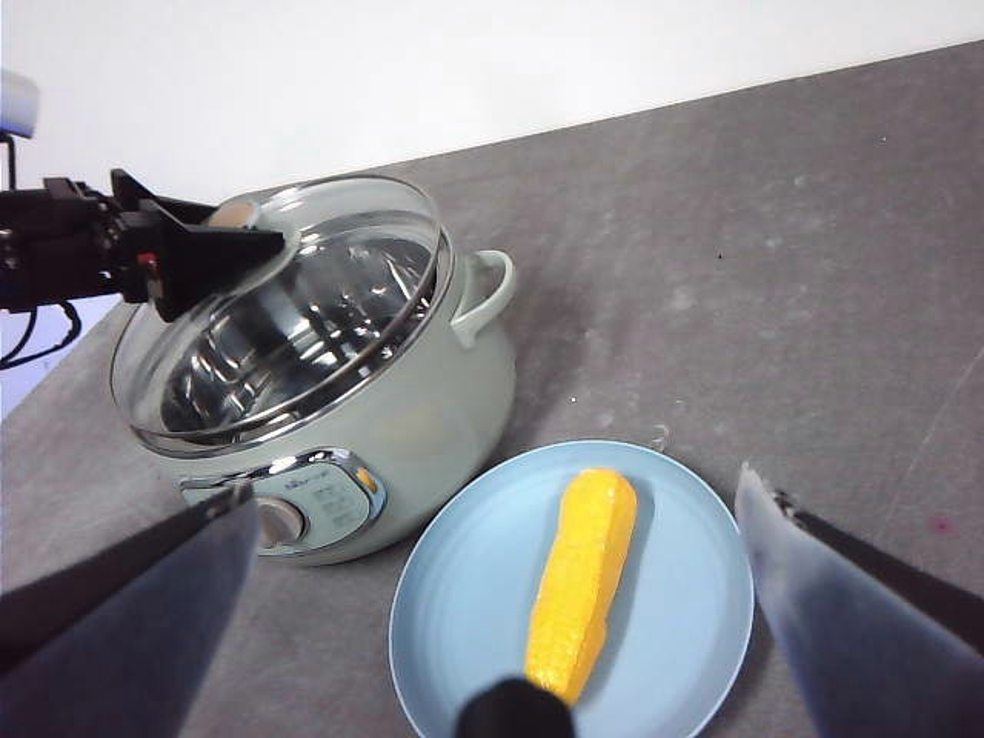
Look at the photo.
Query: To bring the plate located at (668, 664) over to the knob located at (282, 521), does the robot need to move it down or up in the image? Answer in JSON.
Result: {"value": "up"}
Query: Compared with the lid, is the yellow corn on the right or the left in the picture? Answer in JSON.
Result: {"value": "right"}
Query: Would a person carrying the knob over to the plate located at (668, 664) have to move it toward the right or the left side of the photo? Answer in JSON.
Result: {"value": "right"}
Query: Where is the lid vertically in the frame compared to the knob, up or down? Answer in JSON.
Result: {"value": "up"}
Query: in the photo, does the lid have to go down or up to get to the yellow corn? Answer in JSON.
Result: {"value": "down"}
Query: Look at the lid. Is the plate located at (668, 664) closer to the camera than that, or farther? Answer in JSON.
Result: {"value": "closer"}
